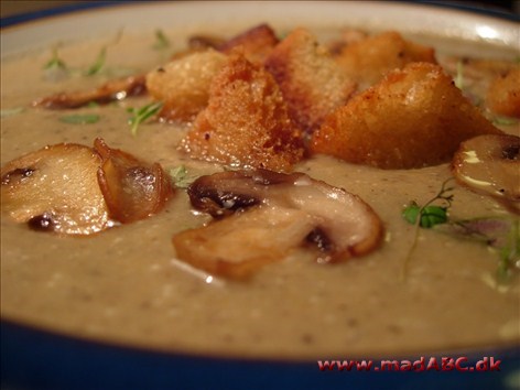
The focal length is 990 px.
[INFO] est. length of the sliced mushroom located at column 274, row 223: 35 millimeters
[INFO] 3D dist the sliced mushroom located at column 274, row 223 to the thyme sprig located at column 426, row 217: 26 millimeters
